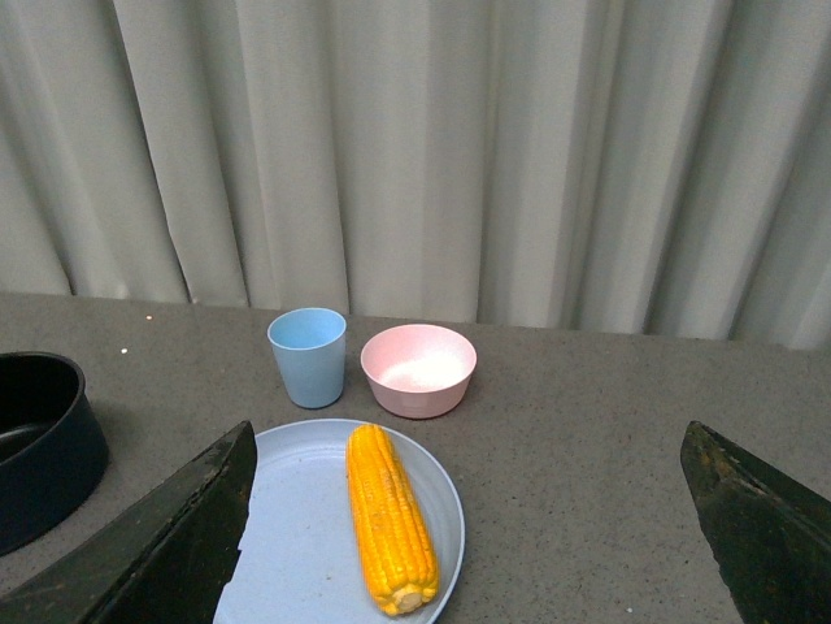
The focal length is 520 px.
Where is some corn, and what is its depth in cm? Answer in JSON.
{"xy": [399, 562], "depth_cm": 33.1}
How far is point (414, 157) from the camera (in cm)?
57.4
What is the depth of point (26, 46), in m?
0.561
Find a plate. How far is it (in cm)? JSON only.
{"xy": [299, 575], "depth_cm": 37.3}
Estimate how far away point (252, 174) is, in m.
0.630
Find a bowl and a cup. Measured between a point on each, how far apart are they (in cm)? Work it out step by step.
Bowl: pixel (417, 364), depth ≈ 58.8 cm
Cup: pixel (307, 337), depth ≈ 55.1 cm
Difference in the image plane ≈ 12.2 cm
Depth difference = 58.8 - 55.1 = 3.7 cm
Total distance = √(difference in the image plane² + depth difference²) = √(12.2² + 3.7²) = 12.7 cm
